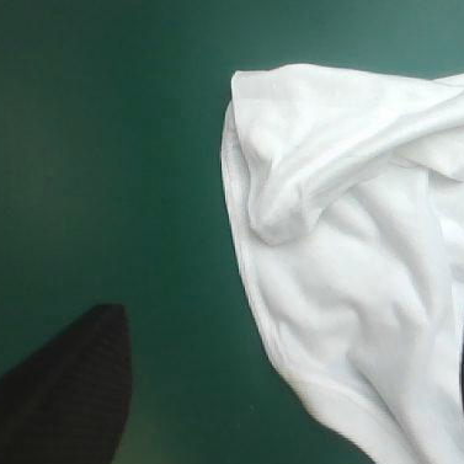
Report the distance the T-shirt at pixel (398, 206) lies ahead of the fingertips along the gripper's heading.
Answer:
About 238 mm along the axis.
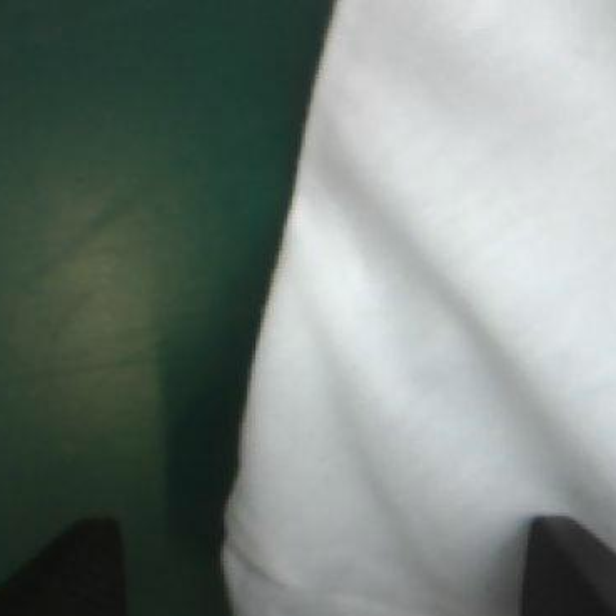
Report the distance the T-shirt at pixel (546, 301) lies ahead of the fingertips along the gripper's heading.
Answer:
About 6 mm along the axis.
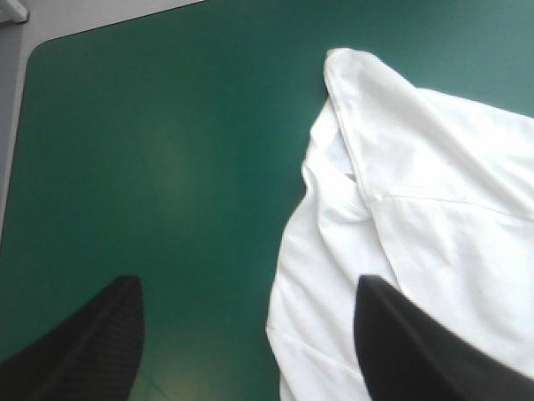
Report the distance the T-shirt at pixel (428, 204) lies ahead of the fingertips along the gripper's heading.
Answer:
About 249 mm along the axis.
